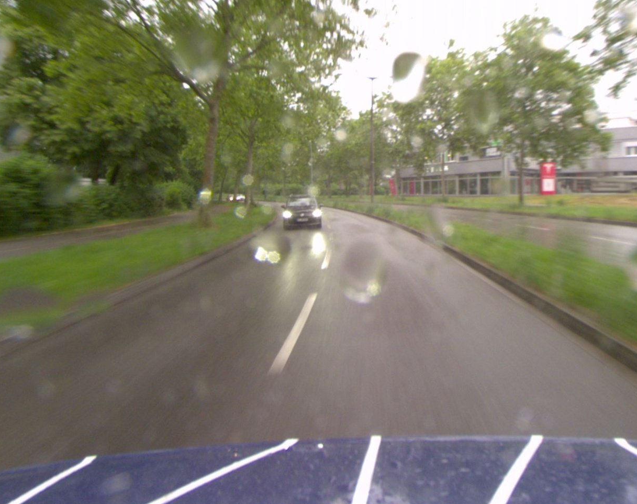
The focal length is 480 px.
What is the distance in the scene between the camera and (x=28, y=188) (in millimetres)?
19549

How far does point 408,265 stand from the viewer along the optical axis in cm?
1060

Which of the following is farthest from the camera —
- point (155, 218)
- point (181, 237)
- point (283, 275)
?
point (155, 218)

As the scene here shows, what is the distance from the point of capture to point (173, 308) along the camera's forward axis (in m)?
7.98

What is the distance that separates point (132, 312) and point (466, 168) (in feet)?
192

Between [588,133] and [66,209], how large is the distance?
26.8 m

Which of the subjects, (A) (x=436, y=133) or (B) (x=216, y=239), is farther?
(A) (x=436, y=133)

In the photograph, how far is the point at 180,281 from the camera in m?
10.7

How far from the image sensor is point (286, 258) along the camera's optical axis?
1315cm

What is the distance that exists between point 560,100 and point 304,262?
22095 millimetres

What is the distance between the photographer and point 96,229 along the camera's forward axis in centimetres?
2357

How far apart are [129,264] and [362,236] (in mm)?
9163

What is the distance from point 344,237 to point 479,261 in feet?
30.4

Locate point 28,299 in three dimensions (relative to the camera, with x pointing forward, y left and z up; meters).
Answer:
(7.76, 4.19, -0.65)

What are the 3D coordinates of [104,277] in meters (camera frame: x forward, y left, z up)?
(9.33, 3.79, -0.40)

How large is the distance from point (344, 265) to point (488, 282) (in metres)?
3.94

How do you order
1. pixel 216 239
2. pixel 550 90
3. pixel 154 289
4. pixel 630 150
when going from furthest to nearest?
pixel 630 150
pixel 550 90
pixel 216 239
pixel 154 289

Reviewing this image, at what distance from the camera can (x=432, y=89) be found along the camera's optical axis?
1599 inches

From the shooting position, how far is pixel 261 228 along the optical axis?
2231 cm

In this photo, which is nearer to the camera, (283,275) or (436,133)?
(283,275)

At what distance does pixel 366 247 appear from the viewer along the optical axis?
14.3 meters

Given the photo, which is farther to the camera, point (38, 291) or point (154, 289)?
point (154, 289)

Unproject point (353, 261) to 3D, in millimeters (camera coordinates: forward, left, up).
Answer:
(11813, -950, -202)
